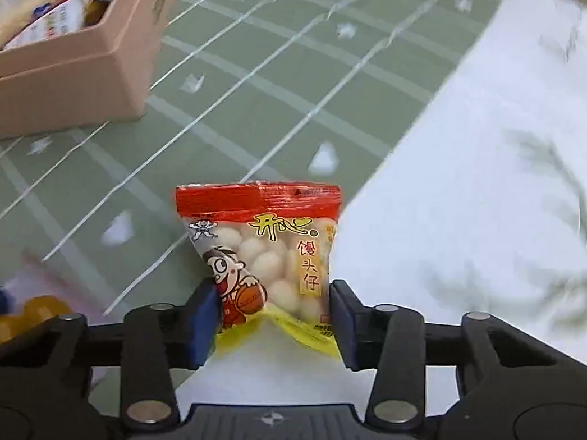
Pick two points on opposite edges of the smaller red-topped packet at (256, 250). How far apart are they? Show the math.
True span ~ 5.0 cm
Opposite edges: (254, 322), (258, 182)
Span in pixels = sqrt((258 - 254)**2 + (322 - 182)**2) = 140 px
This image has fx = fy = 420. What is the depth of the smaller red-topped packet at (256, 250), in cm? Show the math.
Depth = focal length * true span / span in pixels = 420 * 5.0 / 140 = 15.0 cm
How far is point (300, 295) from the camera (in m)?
0.14
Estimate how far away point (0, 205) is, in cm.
21.6
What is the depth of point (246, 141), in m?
0.22
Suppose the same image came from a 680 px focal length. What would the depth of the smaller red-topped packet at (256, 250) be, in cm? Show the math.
Depth = focal length * true span / span in pixels = 680 * 5.0 / 140 = 24.3 cm
